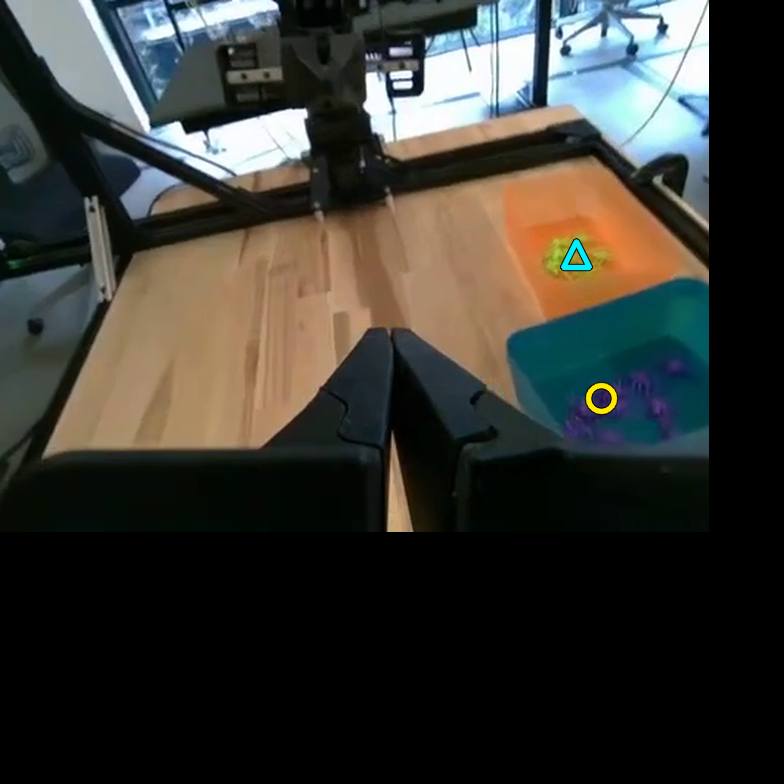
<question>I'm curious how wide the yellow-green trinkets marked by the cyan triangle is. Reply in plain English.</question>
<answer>0.074 m</answer>
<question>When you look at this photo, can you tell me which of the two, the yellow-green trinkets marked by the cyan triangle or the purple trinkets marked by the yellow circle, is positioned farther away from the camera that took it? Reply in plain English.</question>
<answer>The yellow-green trinkets, it's more distant.</answer>
